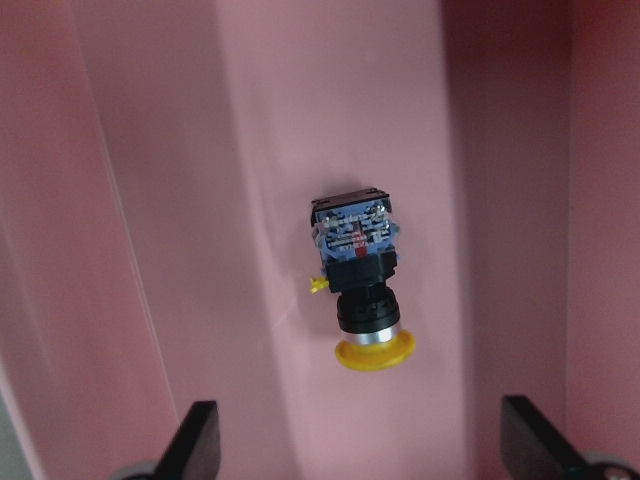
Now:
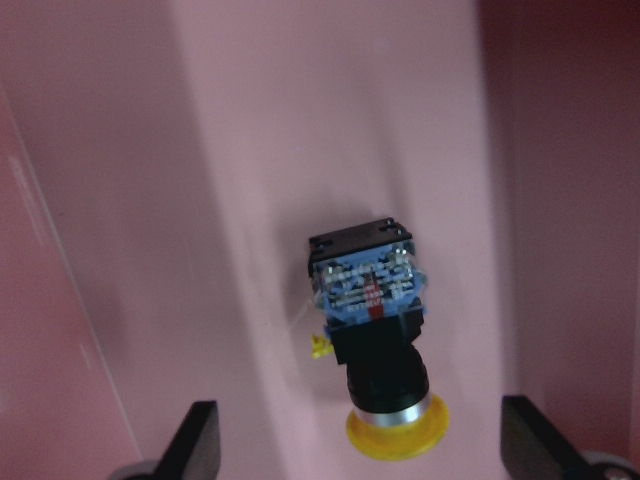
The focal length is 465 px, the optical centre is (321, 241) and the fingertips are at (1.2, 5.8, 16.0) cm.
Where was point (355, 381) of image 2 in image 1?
[343, 310]
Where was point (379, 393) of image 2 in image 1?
[361, 318]
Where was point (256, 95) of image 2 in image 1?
[276, 90]
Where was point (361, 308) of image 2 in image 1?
[350, 248]
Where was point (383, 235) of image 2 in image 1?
[368, 195]
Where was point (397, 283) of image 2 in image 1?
[377, 230]
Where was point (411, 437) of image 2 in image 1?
[385, 355]
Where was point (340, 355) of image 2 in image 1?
[333, 287]
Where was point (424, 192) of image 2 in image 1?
[400, 170]
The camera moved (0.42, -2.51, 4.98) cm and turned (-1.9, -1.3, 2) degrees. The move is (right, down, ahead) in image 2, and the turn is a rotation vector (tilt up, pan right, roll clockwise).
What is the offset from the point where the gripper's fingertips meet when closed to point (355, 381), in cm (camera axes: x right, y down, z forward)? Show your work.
In image 1: (343, 310)
Lens distortion: small
Corrected for the turn = (343, 310) rotated by (1.9, 1.3, -2) degrees = (356, 293)
Parallax in y = 293 − 381 = -88 px
Pixels from centre = 293 − 241 = 52 px
Depth = (focal length × move down − pixels from centre × move ahead) ÷ parallax = (465 × (-2.51) − 52 × 4.98) ÷ (-88) = (-1167.15 − 258.96) ÷ (-88) = -1426.11 ÷ (-88) = 16.2 cm
Right of the camera = (x − centre x) × depth ÷ focal length = (355 − 321) × 16.2 ÷ 465 = 1.2 cm
Down from the camera = (y − centre y) × depth ÷ focal length = (381 − 241) × 16.2 ÷ 465 = 4.9 cm
From the fingertips = (right, down, depth) − fingertips = (1.2, 4.9, 16.2) − (1.2, 5.8, 16.0) = (0.0, -0.9, 0.2) cm
Between the fingers? yes
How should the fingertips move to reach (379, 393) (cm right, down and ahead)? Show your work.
In image 1: (361, 318)
Lens distortion: small
Corrected for the turn = (361, 318) rotated by (1.9, 1.3, -2) degrees = (374, 301)
Parallax in y = 301 − 393 = -92 px
Pixels from centre = 301 − 241 = 60 px
Depth = (focal length × move down − pixels from centre × move ahead) ÷ parallax = (465 × (-2.51) − 60 × 4.98) ÷ (-92) = (-1167.15 − 298.8) ÷ (-92) = -1465.95 ÷ (-92) = 15.9 cm
Right of the camera = (x − centre x) × depth ÷ focal length = (379 − 321) × 15.9 ÷ 465 = 2.0 cm
Down from the camera = (y − centre y) × depth ÷ focal length = (393 − 241) × 15.9 ÷ 465 = 5.2 cm
From the fingertips = (right, down, depth) − fingertips = (2.0, 5.2, 15.9) − (1.2, 5.8, 16.0) = (0.8, -0.6, -0.1) cm
Between the fingers? yes
